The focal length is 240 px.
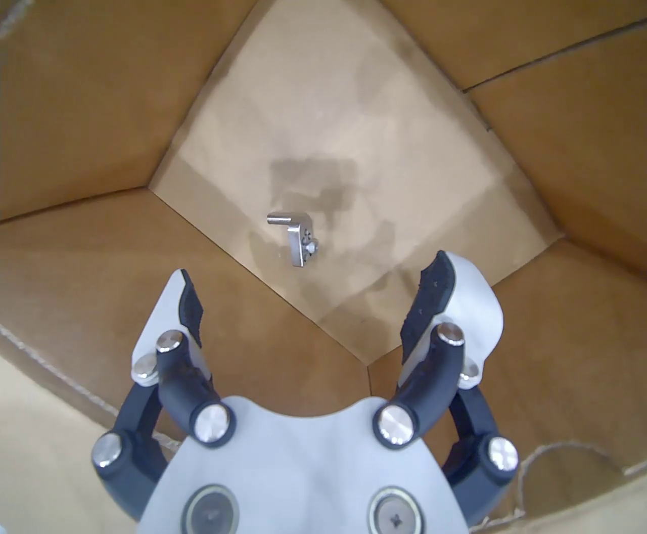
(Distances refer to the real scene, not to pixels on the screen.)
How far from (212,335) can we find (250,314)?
0.135ft

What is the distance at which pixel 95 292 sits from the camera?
123 millimetres

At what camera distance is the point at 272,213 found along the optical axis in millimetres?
201

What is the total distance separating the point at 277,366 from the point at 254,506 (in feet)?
0.46

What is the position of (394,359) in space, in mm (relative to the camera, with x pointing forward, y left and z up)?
(246, -82, -107)

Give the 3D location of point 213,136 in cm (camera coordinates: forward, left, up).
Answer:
(18.4, 7.9, 9.3)

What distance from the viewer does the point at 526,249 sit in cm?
19.7

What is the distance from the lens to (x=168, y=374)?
70 millimetres

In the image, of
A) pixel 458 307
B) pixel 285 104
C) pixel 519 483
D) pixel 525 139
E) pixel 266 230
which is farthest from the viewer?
pixel 266 230

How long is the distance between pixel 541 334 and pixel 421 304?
13.6 centimetres

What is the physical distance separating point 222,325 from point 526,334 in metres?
0.22

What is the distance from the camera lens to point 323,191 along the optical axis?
0.19 m

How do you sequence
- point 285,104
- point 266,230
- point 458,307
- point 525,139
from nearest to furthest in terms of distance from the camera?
point 458,307, point 525,139, point 285,104, point 266,230

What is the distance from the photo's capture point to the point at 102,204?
0.16 meters

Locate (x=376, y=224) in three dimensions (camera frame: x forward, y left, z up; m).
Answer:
(0.201, -0.051, 0.027)

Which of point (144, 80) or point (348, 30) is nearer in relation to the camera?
point (144, 80)

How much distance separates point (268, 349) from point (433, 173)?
185mm

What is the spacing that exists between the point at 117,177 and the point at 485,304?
225 mm

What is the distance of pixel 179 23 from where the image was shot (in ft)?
0.37

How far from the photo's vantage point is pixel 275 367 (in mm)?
177

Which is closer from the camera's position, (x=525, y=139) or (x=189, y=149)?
(x=525, y=139)

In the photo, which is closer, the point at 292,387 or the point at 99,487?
the point at 99,487

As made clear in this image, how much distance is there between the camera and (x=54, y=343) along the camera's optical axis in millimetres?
96
